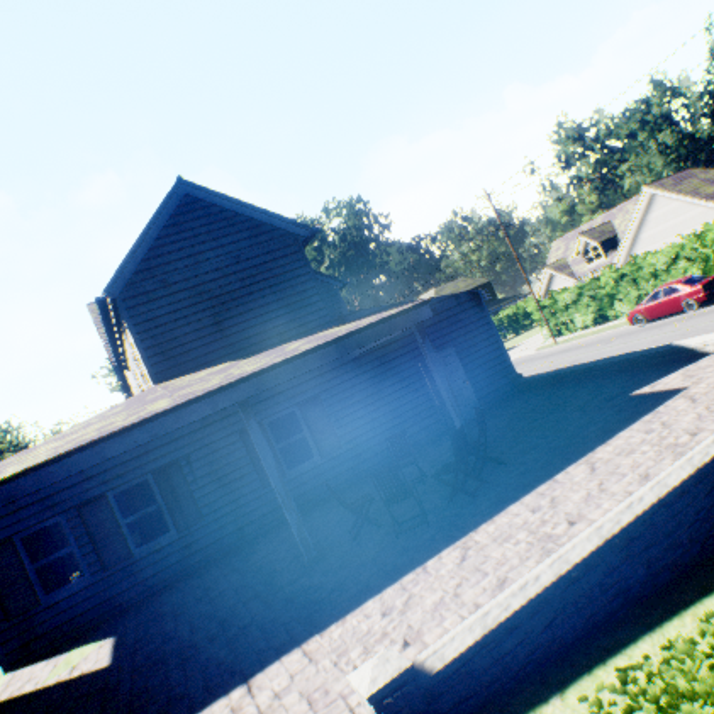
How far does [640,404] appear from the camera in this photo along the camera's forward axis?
33.0ft

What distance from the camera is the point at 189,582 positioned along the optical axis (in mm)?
12162

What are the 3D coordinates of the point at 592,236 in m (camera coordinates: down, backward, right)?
(-10.46, -46.95, 20.50)

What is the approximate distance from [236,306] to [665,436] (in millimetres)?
10626

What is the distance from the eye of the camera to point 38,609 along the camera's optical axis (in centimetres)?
1194

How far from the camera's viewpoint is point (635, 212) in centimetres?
4203

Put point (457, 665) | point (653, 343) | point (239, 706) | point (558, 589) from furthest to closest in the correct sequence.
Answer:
point (653, 343)
point (239, 706)
point (558, 589)
point (457, 665)

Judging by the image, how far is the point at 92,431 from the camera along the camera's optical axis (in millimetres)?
9249

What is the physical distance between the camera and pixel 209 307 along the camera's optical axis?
1444 cm

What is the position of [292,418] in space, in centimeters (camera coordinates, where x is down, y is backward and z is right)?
(169, -1505, -178)

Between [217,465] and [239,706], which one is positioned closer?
[239,706]

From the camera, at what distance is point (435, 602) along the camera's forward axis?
20.3ft

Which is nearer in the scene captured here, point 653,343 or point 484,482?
point 484,482

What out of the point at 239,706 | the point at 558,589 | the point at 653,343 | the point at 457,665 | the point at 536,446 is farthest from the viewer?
the point at 653,343

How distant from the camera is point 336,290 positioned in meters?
26.8

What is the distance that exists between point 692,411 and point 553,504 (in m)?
3.03

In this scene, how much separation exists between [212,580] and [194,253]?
8.20m

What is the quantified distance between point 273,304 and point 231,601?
26.2 feet

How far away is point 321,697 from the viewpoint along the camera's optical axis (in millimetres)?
5337

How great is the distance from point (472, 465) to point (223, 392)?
5271mm

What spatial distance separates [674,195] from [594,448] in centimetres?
3803

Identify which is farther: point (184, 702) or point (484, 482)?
point (484, 482)

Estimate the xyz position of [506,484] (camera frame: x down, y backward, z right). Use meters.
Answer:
(2.13, -9.06, 2.49)
